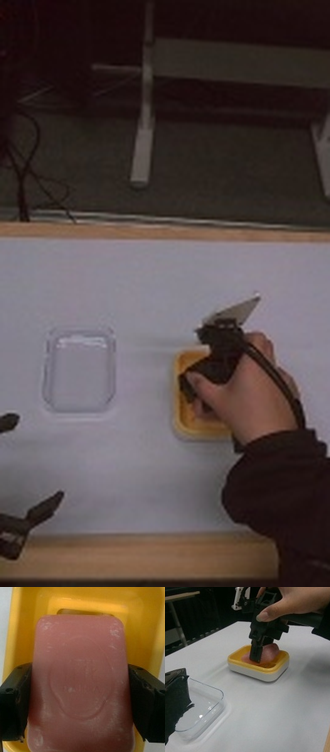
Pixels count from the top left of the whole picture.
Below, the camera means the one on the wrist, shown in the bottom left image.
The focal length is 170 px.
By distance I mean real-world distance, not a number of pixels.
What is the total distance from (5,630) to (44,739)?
97 millimetres

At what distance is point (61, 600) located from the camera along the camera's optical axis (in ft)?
0.39

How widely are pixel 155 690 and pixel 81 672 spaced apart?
0.03 meters

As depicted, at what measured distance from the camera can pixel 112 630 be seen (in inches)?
3.50

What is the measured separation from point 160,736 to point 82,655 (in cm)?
5.1

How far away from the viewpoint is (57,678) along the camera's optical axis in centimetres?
8.4

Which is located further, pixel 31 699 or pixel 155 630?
pixel 155 630

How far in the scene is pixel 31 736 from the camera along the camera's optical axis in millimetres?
78

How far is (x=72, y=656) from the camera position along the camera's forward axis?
85mm

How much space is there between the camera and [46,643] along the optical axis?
84 mm

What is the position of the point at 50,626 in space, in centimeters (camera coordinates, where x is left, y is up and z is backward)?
(1.7, 2.2, -8.4)

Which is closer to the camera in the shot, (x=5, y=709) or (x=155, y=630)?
(x=5, y=709)

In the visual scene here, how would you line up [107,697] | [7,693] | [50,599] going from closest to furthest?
[7,693], [107,697], [50,599]

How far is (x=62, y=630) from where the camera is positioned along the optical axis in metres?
0.09

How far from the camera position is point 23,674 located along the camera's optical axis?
0.260 feet

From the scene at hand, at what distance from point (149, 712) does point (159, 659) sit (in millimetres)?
39

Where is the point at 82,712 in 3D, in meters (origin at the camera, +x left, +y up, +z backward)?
(0.000, -0.021, -0.083)
